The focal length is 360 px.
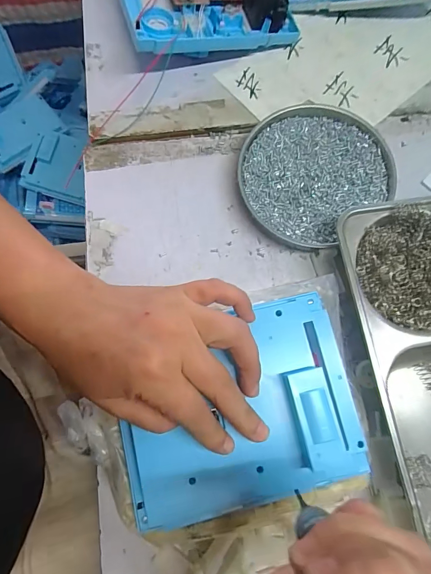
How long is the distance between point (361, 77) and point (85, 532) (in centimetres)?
52.4

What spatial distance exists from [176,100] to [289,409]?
0.988 ft

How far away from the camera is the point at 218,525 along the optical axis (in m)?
0.237

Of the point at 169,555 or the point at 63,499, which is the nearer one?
the point at 169,555

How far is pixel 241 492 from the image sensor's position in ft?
0.756

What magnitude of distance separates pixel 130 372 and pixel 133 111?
26.7cm

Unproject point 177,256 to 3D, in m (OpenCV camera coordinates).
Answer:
(-0.034, -0.028, 0.323)

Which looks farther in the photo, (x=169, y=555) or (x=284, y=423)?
(x=169, y=555)

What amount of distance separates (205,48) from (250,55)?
5.3 cm

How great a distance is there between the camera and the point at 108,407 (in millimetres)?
213

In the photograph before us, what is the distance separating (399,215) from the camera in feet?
0.957

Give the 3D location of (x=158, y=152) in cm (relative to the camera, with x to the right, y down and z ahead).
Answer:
(-5.6, -13.1, 34.7)

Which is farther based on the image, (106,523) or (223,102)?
(223,102)

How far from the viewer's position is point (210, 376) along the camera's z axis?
0.209 metres

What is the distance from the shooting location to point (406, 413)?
28.6 centimetres

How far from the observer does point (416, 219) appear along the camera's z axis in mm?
291

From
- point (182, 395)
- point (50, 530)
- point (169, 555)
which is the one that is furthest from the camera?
point (50, 530)

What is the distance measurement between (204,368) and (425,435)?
0.202m

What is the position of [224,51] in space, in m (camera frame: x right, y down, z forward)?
(0.009, -0.233, 0.352)

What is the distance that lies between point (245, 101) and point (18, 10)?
97.5cm

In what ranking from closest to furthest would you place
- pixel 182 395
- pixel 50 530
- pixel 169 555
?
pixel 182 395 → pixel 169 555 → pixel 50 530

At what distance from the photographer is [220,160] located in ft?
1.134

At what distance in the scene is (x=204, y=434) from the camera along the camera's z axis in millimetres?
216
